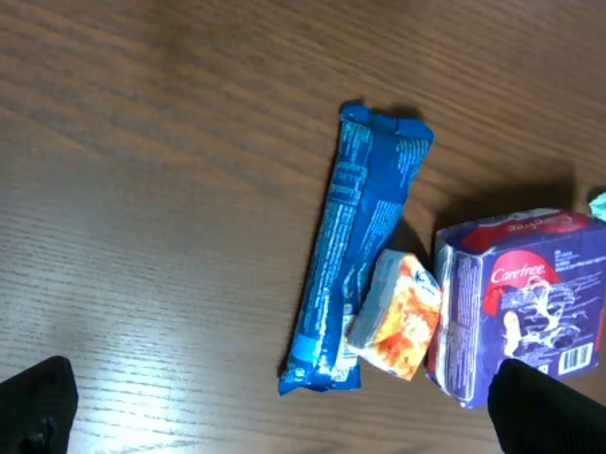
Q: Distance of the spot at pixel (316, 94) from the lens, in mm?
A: 276 millimeters.
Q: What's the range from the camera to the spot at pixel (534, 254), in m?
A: Roughly 0.289 meters.
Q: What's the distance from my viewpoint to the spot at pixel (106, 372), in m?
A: 0.271 meters, roughly.
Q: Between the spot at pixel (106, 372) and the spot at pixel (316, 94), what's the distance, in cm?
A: ~22.2 centimeters
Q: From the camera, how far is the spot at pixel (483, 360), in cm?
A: About 29.7 centimeters from the camera.
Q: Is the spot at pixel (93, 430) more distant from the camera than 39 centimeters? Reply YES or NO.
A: NO
